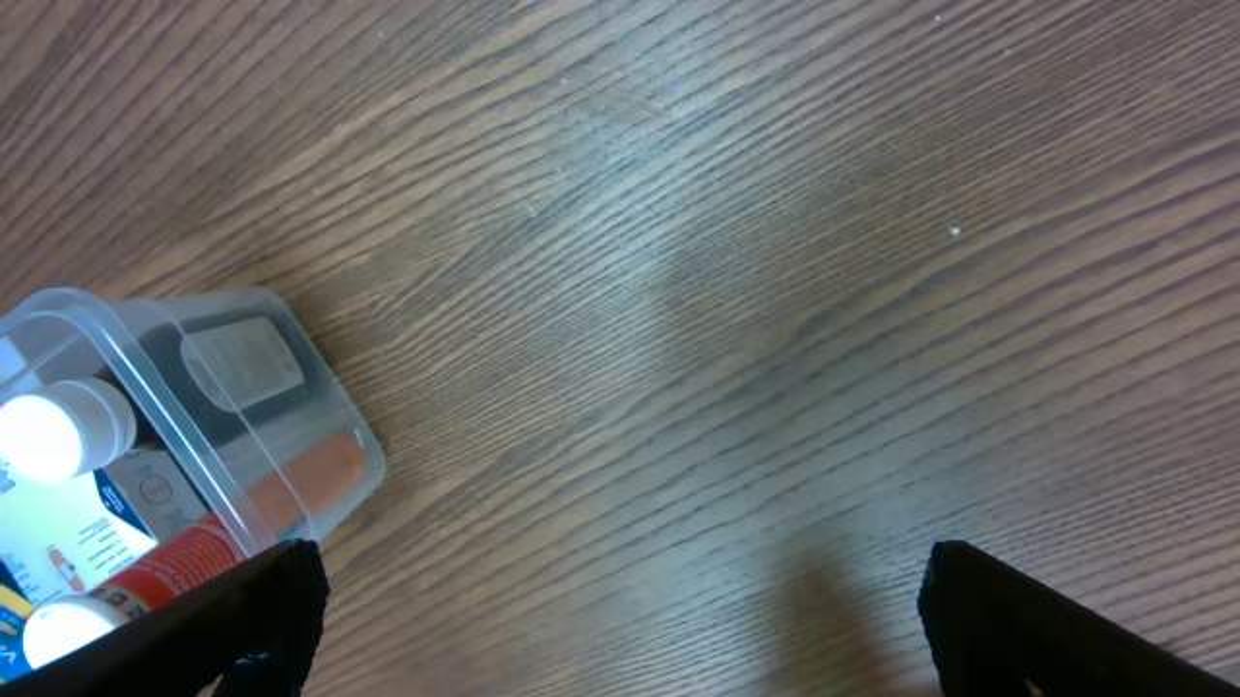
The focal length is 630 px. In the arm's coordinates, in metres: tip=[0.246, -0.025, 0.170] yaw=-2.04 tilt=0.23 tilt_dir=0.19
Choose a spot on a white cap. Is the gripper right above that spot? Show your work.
White cap: pixel (70, 423)
Where the gripper would land: (678, 324)
Offset right in the picture ≈ -0.181 m
Offset up in the picture ≈ -0.014 m
Picture right, in the arm's axes = (cos(yaw), sin(yaw)) = (cos(-2.04), sin(-2.04)) = (-0.452, -0.892)
Picture up, in the arm's axes = (-sin(yaw), cos(yaw)) = (0.892, -0.452)
Move = offset right × picture right + offset up × picture up = -0.181 × (-0.452, -0.892) + (-0.014) × (0.892, -0.452) = (0.069, 0.168) m
Goal = tip + move = (0.246, -0.025) + (0.069, 0.168) = (0.315, 0.143) m
Distance to move = √(0.069² + 0.168²) = 0.182 m
Lined up (within 0.02 m)? 0.182 ≥ 0.02, so no
